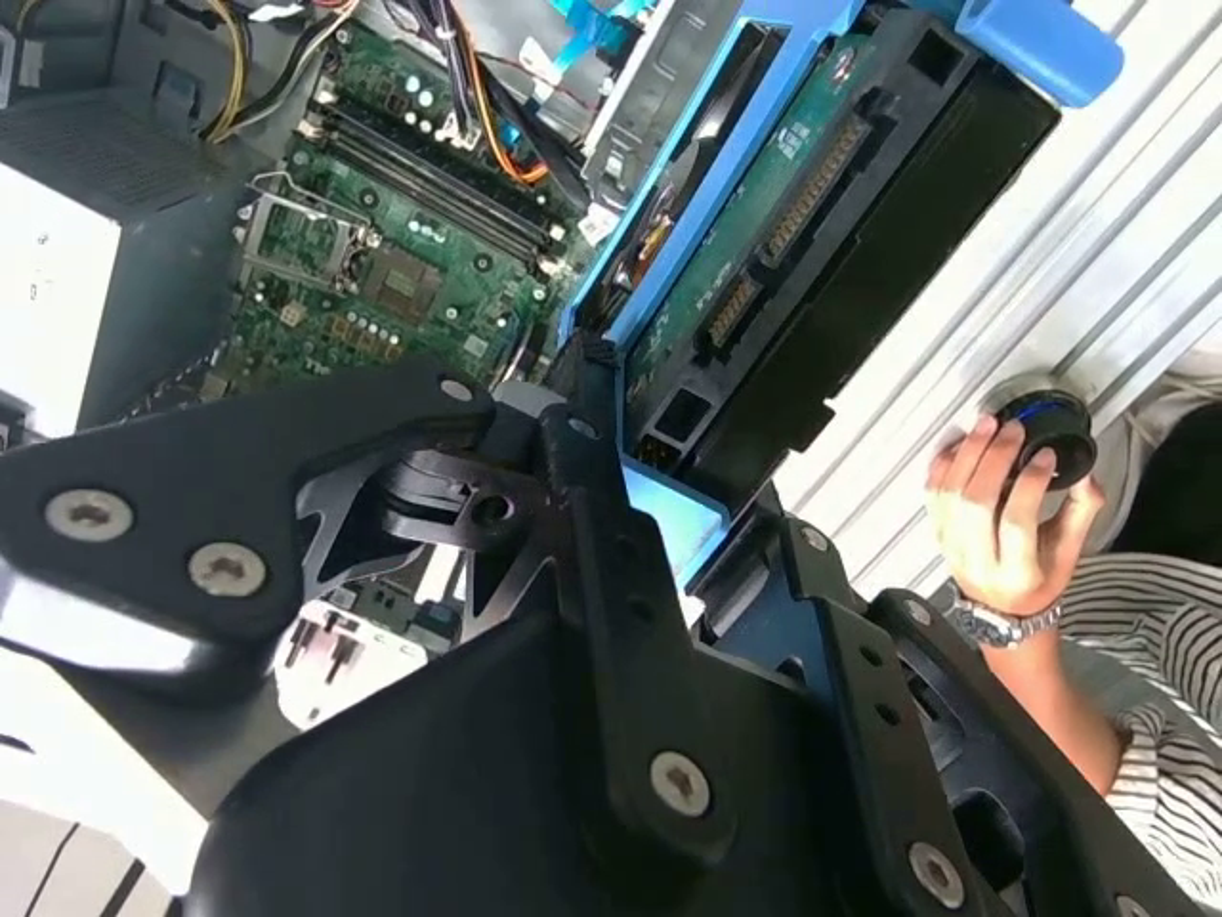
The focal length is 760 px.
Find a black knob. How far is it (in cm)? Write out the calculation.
Position in the image: (1054, 419)
Endpoints: (1035, 390), (1064, 487)
Size in pixels = √((1064 - 1035)² + (487 - 390)²) = 101 px
True size ≈ 6.3 cm
Depth = focal length · true size / size in pixels = 760 · 6.3 / 101 = 47.4 cm
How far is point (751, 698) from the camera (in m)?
0.086
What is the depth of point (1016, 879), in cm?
8.6
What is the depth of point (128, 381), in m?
0.402
